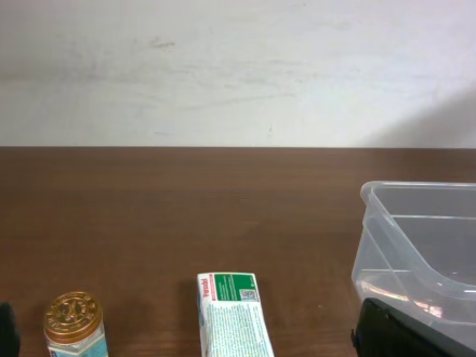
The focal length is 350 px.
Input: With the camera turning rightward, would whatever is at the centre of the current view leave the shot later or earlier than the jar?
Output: later
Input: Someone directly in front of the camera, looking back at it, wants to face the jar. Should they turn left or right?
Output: right
